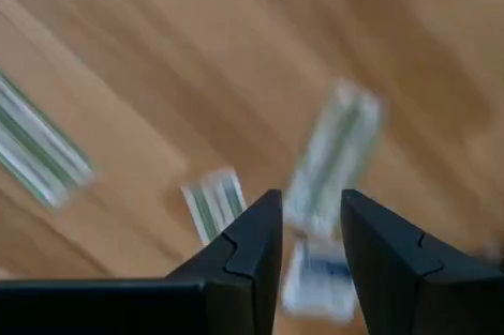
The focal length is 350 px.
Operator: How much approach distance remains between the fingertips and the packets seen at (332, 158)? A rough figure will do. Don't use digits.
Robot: one hundred seven millimetres
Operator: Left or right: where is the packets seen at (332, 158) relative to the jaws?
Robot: right
